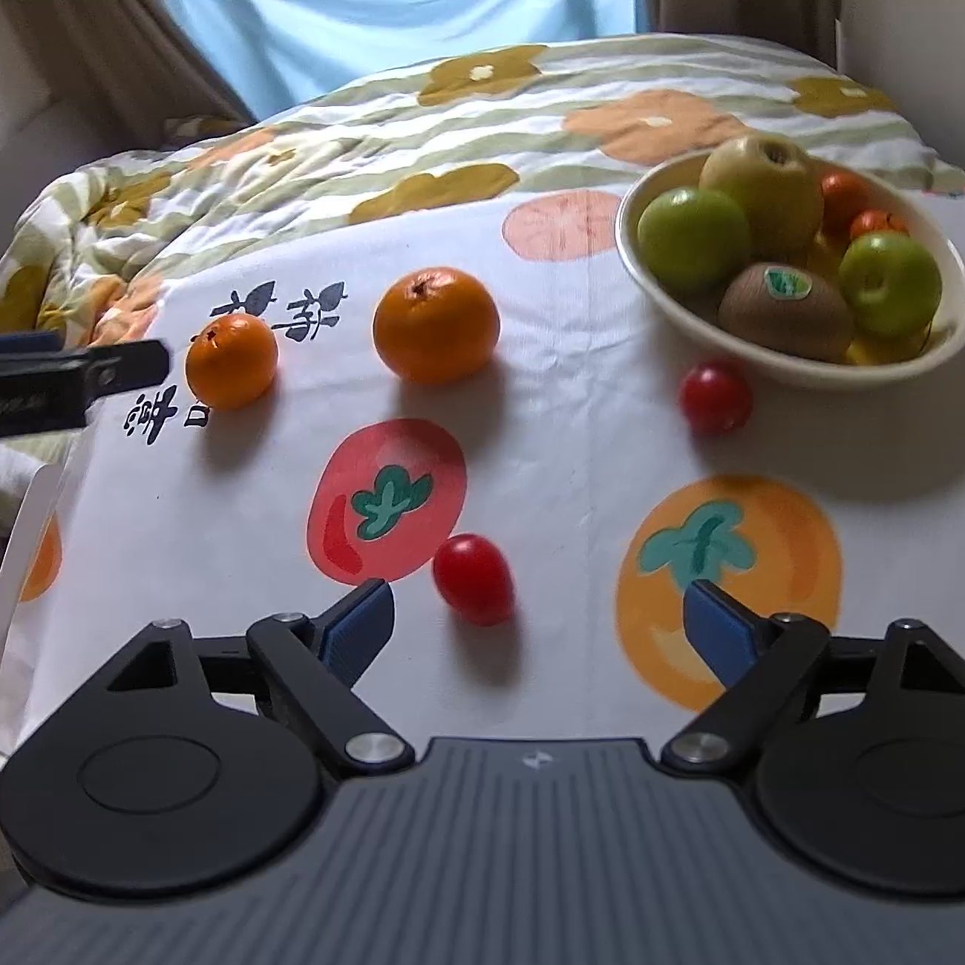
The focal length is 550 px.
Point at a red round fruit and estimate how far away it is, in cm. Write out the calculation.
Position in the image: (472, 574)
Edge pixels: (455, 535), (491, 625)
Size in pixels = sqrt((491 - 455)^2 + (625 - 535)^2) = 97 px
True size: about 3.6 cm
Distance from the camera = focal length * true size / size in pixels = 550 * 3.6 / 97 = 20.4 cm
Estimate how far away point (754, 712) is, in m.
0.064
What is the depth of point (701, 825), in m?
0.044
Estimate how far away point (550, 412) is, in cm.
25.3
